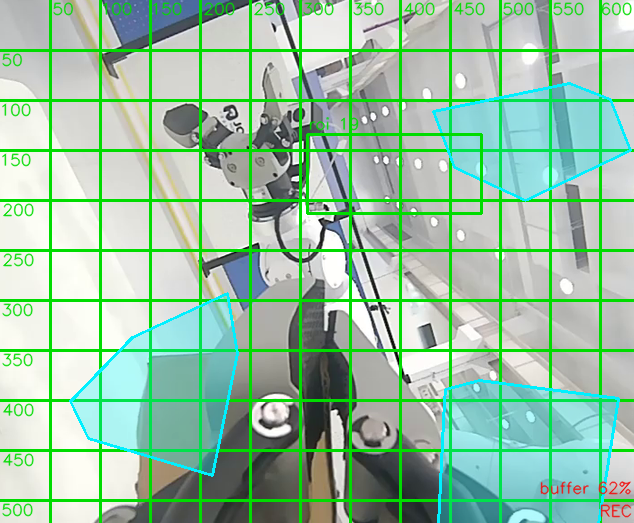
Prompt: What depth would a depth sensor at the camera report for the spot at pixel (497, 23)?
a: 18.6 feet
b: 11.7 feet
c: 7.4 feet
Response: a

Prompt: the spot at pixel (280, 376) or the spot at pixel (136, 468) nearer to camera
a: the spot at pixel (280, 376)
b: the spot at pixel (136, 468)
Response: a

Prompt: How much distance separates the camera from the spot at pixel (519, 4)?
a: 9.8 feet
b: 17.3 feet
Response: b

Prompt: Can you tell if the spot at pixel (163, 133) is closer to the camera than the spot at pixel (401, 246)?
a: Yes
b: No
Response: a

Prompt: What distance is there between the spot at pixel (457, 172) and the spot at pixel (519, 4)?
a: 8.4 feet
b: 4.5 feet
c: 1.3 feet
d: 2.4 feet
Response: a

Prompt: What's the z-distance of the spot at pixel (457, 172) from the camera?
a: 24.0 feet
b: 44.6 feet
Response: a

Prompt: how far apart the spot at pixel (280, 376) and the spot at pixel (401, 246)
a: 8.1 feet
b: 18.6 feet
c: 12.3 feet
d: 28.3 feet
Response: d

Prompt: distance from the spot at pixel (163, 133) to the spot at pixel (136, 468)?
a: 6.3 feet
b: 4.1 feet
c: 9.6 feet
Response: c

